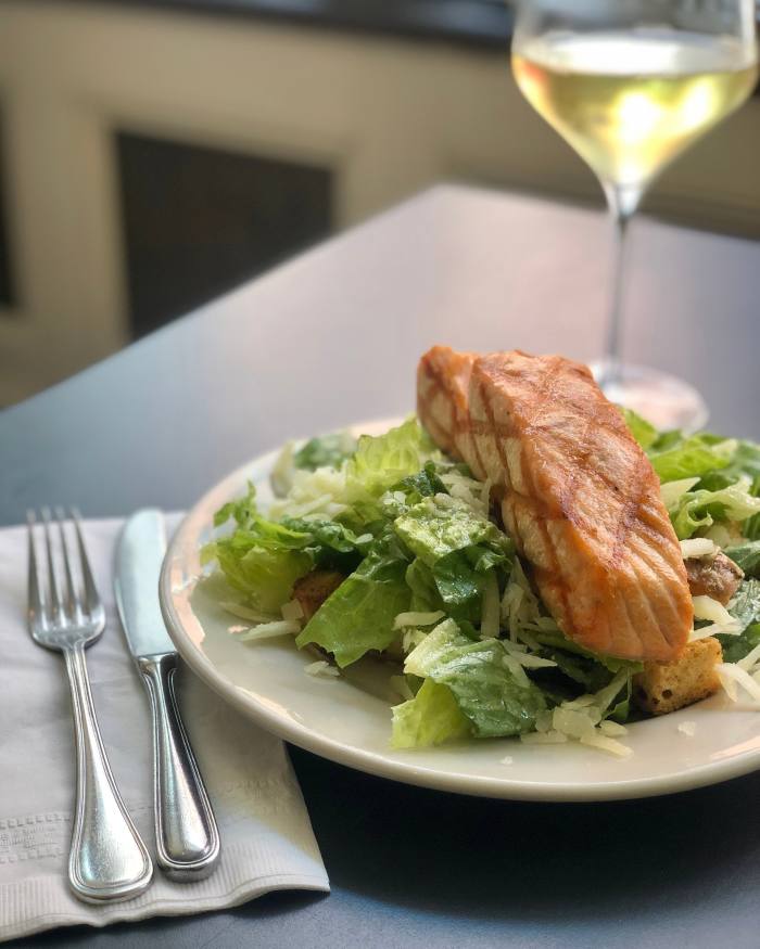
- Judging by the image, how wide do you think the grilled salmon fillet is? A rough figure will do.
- 6 centimetres
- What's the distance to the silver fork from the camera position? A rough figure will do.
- 70 centimetres
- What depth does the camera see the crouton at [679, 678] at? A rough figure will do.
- 71 centimetres
